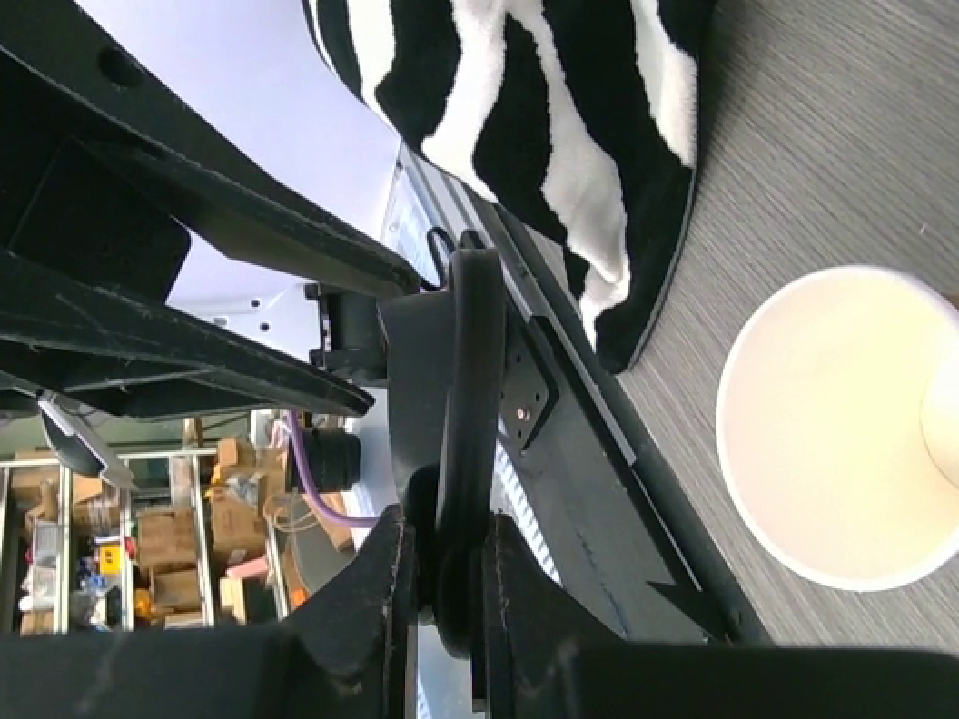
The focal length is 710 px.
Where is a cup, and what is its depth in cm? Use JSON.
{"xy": [881, 409], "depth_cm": 25.1}
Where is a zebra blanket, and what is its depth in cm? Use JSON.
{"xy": [554, 104], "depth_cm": 34.9}
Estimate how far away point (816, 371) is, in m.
0.232
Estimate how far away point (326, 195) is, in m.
0.782
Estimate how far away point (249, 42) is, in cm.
63.9
